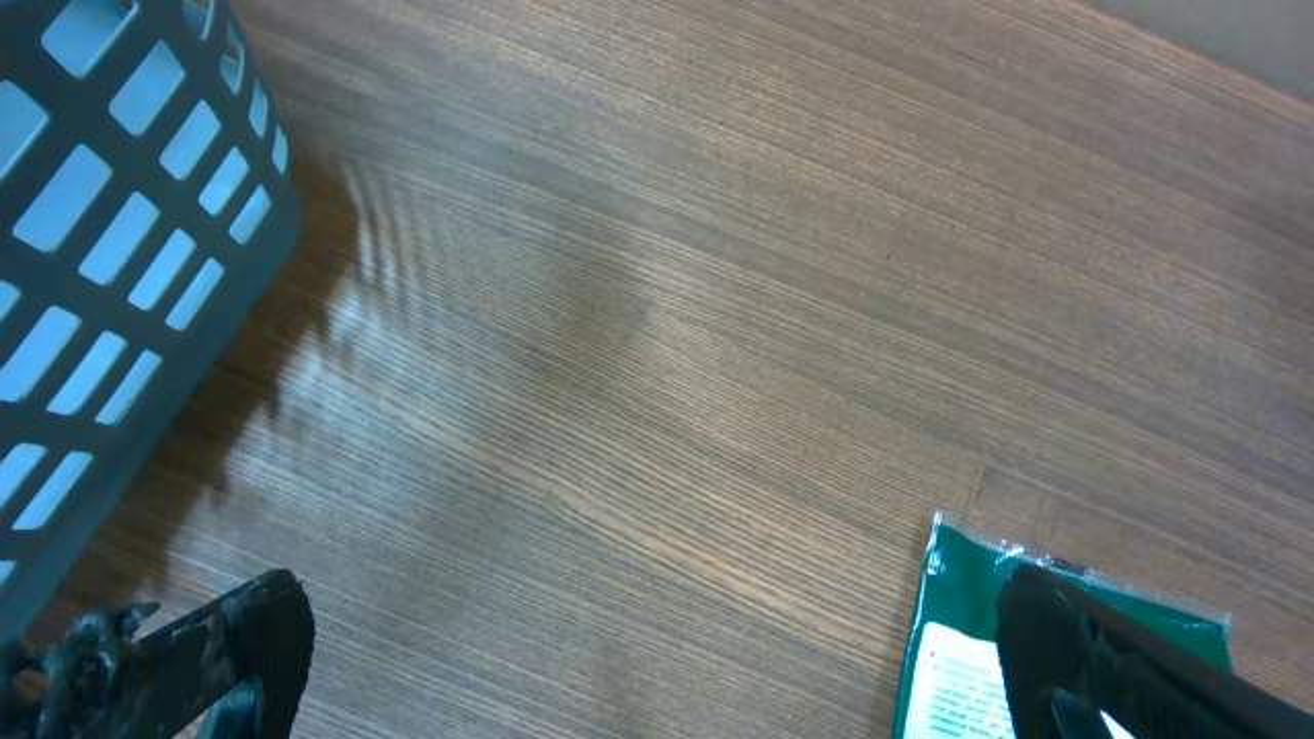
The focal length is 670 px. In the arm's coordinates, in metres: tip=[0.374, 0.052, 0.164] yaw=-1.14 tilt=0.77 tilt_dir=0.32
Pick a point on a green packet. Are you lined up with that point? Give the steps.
Green packet: at (951, 707)
Spot straight below the gripper: (609, 589)
Error right in the picture ~ 0.133 m
Error up in the picture ~ -0.044 m
Picture right, in the arm's axes = (cos(yaw), sin(yaw)) = (cos(-1.14), sin(-1.14)) = (0.418, -0.909)
Picture up, in the arm's axes = (-sin(yaw), cos(yaw)) = (0.909, 0.418)
Move = error right * picture right + error up * picture up = 0.133 * (0.418, -0.909) + (-0.044) * (0.909, 0.418) = (0.016, -0.139) m
Goal = tip + move = (0.374, 0.052) + (0.016, -0.139) = (0.390, -0.087) m
Distance to move = sqrt(0.016**2 + (-0.139)**2) = 0.140 m
Lined up (within 0.02 m)? 0.140 >= 0.02, so no
